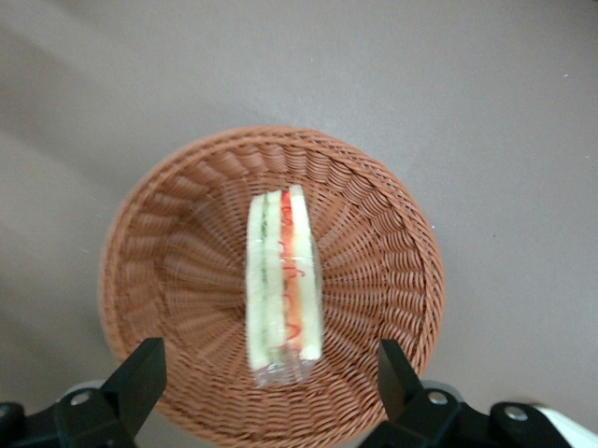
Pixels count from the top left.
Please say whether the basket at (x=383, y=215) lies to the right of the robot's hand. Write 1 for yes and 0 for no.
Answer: 1
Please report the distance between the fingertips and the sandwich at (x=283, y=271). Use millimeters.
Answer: Approximately 100mm.
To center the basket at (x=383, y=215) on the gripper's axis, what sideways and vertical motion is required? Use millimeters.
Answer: It's 84mm to the right and 38mm up in the gripper's frame.
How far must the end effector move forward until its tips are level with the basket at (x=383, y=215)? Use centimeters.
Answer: Close to 16.1cm.
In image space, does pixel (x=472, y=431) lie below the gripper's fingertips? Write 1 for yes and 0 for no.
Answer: 1.
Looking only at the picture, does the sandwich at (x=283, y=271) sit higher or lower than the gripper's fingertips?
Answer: In the picture, the sandwich at (x=283, y=271) appears higher than the gripper's fingertips.
